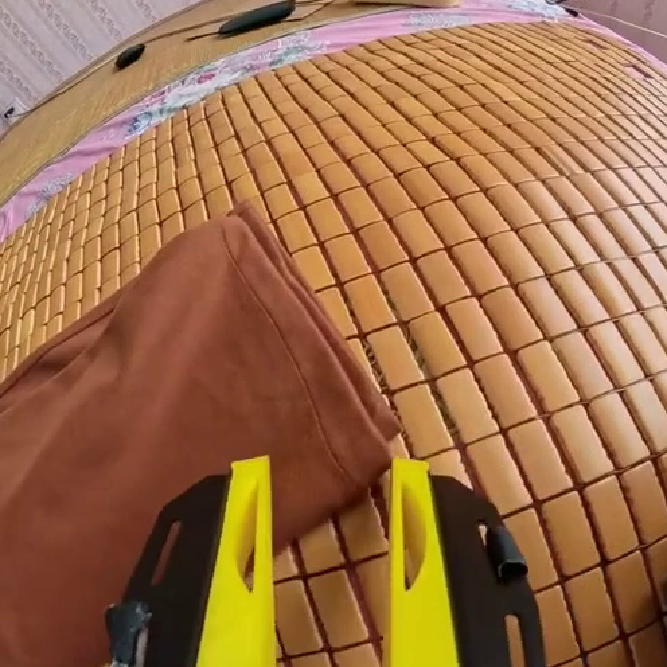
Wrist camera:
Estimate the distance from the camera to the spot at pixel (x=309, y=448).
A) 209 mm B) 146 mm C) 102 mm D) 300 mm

A)

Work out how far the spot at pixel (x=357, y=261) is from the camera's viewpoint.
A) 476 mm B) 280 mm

B)

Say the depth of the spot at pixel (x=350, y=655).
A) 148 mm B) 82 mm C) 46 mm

A)

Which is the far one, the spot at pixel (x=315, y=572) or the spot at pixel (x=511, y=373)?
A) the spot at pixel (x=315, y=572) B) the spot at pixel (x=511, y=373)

B)

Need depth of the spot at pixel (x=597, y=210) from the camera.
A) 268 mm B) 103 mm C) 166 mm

A)

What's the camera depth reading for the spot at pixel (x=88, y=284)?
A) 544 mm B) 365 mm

B)

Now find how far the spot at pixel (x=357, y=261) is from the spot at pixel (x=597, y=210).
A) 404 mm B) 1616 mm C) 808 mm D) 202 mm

D)

